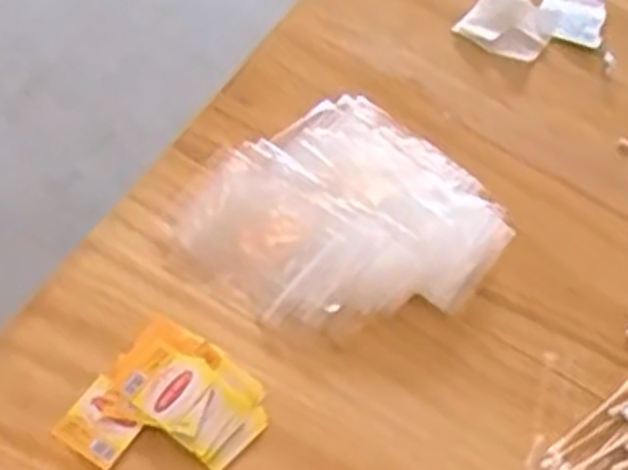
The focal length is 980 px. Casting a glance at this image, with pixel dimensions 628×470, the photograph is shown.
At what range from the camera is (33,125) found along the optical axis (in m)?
1.32

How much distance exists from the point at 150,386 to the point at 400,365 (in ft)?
0.46

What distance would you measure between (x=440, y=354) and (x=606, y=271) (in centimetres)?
12.5

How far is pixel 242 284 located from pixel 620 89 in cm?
30.2

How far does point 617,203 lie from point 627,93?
9.0 cm

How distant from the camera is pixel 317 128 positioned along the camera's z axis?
626 millimetres

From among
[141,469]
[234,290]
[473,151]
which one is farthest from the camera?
[473,151]

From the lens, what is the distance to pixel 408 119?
657mm

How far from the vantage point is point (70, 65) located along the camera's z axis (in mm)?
1303

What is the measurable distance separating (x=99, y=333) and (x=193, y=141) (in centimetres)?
14.3

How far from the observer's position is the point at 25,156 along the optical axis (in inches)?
52.72

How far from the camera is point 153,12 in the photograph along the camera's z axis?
4.370 feet

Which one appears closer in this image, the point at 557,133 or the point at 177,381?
the point at 177,381

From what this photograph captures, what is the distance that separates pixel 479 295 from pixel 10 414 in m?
0.28

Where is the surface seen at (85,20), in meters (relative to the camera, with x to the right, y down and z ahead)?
(-0.302, -0.284, 1.283)

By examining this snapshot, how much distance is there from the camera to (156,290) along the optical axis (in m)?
0.57

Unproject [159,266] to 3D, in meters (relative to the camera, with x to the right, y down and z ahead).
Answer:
(-0.091, 0.019, 0.575)

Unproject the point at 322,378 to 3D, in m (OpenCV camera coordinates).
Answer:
(0.005, 0.081, 0.550)

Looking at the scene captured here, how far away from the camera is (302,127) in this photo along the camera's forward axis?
0.63m

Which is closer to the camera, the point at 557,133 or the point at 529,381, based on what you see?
the point at 529,381

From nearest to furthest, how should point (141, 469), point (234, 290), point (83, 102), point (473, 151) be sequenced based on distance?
point (141, 469) → point (234, 290) → point (473, 151) → point (83, 102)

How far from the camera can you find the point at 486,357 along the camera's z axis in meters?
0.57

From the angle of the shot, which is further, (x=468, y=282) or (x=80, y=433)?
(x=468, y=282)
